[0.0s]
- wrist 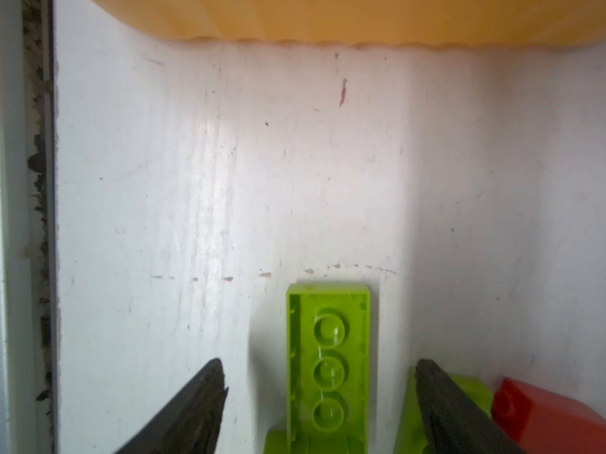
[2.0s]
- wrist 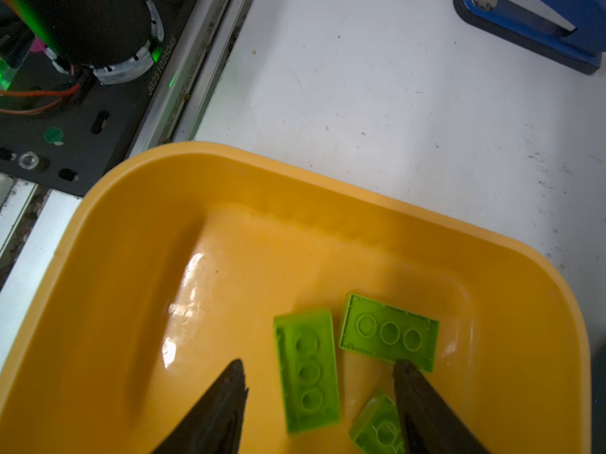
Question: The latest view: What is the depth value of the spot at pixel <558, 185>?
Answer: 0.217 m

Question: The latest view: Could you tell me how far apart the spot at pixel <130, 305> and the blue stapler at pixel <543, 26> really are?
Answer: 0.387 m

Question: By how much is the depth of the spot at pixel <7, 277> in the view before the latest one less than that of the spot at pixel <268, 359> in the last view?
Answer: 0.046 m

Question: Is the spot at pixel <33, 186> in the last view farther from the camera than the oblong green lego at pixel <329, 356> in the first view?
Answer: yes

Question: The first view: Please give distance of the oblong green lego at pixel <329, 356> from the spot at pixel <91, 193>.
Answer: 0.117 m

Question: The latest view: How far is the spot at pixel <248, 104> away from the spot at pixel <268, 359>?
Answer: 0.166 m

